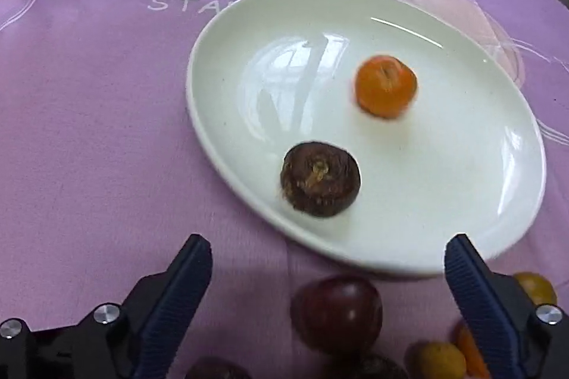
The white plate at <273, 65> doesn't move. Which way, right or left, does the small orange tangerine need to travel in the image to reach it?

left

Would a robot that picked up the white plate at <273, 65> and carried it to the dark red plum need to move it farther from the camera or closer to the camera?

closer

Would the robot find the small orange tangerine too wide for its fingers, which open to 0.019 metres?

yes

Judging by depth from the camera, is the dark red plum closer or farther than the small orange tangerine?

closer

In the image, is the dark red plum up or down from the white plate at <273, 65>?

down

